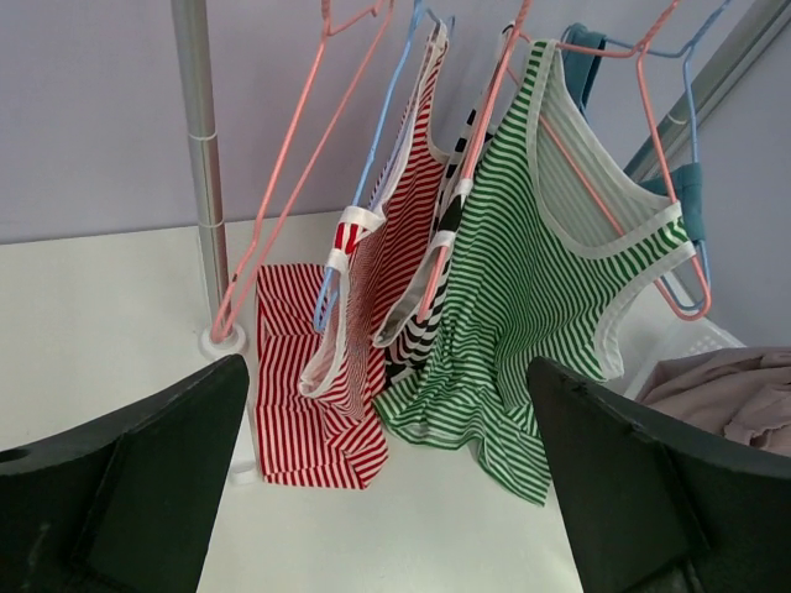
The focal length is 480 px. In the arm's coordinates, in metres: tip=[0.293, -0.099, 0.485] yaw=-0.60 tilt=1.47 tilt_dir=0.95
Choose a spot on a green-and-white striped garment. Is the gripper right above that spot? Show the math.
Green-and-white striped garment: at (545, 281)
Going straight down, the gripper lands at: (306, 552)
Error right in the picture: about 0.235 m
Error up in the picture: about 0.266 m
Picture right, in the arm's axes = (cos(yaw), sin(yaw)) = (cos(-0.60), sin(-0.60)) = (0.825, -0.565)
Picture up, in the arm's axes = (-sin(yaw), cos(yaw)) = (0.565, 0.825)
Move = error right * picture right + error up * picture up = 0.235 * (0.825, -0.565) + 0.266 * (0.565, 0.825) = (0.344, 0.087) m
Target = tip + move = (0.293, -0.099) + (0.344, 0.087) = (0.637, -0.012) m
Distance to move = sqrt(0.344^2 + 0.087^2) = 0.355 m
Lined up (within 0.02 m)? 0.355 >= 0.02, so no
